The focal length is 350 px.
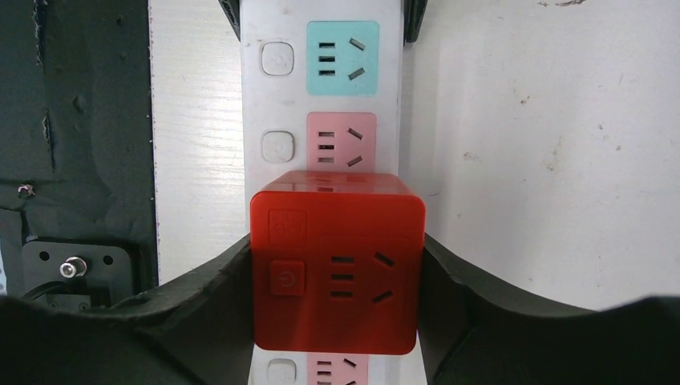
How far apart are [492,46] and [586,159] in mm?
85

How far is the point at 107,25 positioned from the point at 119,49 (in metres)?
0.014

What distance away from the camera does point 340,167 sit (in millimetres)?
171

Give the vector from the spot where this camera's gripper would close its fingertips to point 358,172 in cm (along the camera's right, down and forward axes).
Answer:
(1.0, -2.9, 2.2)

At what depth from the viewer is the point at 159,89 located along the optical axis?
19.7 cm

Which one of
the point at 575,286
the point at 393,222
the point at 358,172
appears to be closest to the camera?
the point at 393,222

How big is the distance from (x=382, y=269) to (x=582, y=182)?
158 mm

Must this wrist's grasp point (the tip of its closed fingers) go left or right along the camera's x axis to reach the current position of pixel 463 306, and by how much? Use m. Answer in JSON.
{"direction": "right", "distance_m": 0.030}

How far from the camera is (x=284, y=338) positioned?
0.119 metres

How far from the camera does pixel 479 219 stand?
8.13 inches

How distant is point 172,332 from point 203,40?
17.5 cm

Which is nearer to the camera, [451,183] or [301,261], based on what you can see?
[301,261]

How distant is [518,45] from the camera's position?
188mm

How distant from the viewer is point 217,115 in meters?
0.199

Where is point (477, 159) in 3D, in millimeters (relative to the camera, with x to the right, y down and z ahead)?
(79, -21, 200)

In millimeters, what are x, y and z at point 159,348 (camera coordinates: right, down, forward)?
(-32, 27, 61)

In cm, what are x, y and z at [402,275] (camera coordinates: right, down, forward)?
(2.0, 2.6, 11.4)

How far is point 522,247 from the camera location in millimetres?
209

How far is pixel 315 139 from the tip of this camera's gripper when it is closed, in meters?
0.050

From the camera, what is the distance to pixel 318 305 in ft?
0.382

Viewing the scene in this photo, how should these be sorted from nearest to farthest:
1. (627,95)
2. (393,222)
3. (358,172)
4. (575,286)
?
(393,222)
(358,172)
(627,95)
(575,286)

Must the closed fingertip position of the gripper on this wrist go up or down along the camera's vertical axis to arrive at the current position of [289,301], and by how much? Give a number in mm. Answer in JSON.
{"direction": "down", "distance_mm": 18}

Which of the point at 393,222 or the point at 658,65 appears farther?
the point at 658,65

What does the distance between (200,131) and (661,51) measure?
0.260m

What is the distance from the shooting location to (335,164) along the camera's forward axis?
170mm

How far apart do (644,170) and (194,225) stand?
0.880ft
